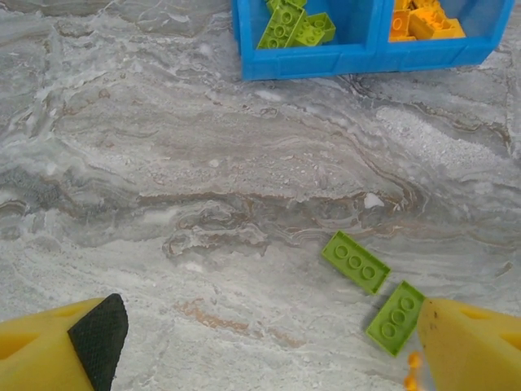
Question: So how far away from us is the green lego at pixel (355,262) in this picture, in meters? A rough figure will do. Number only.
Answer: 0.31

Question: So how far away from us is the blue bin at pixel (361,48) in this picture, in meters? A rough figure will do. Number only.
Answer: 0.36

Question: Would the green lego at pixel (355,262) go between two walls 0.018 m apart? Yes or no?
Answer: No

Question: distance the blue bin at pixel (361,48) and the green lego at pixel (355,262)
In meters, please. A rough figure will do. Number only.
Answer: 0.24

